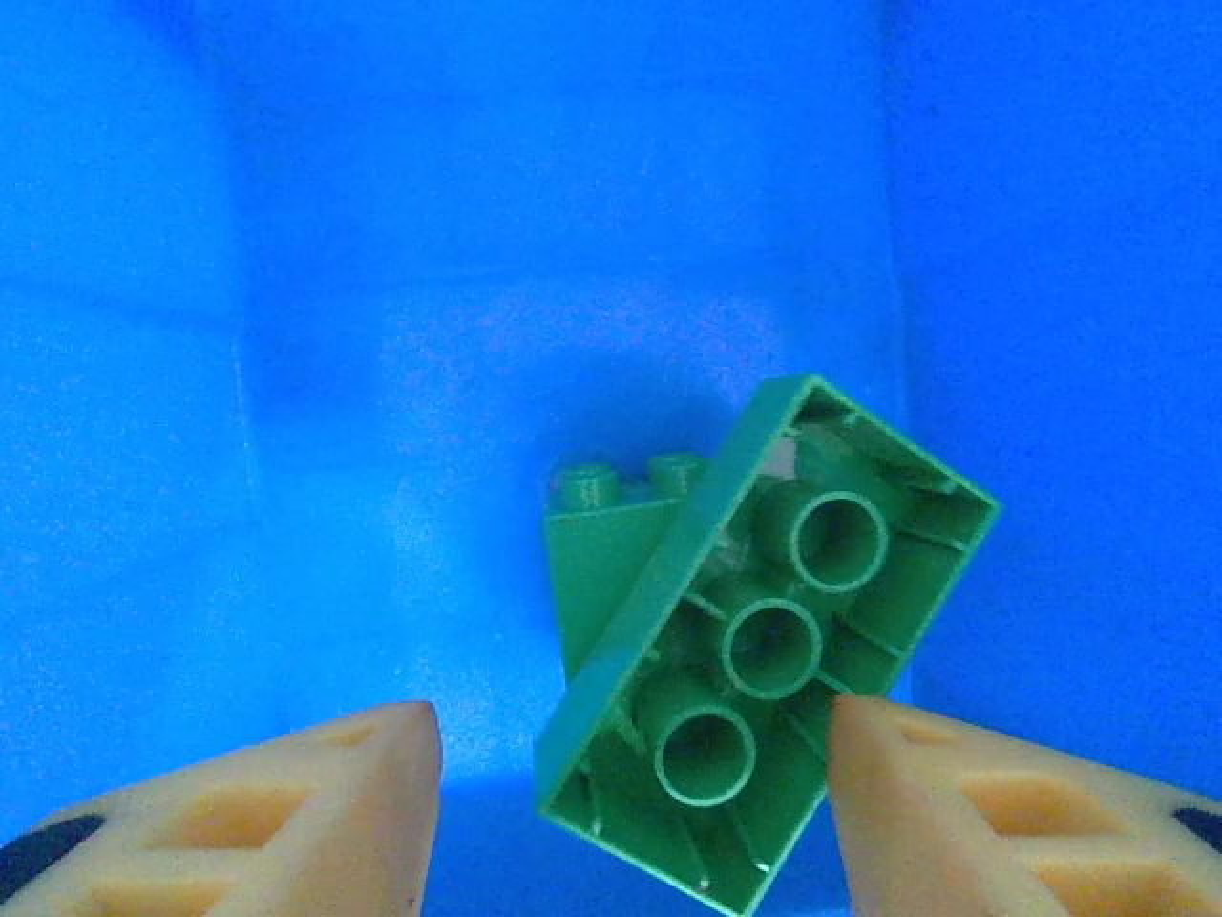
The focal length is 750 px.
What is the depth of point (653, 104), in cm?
14.0
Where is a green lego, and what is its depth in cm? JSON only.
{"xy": [749, 587], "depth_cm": 10.2}
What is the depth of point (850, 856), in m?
0.086
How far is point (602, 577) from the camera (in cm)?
11.5
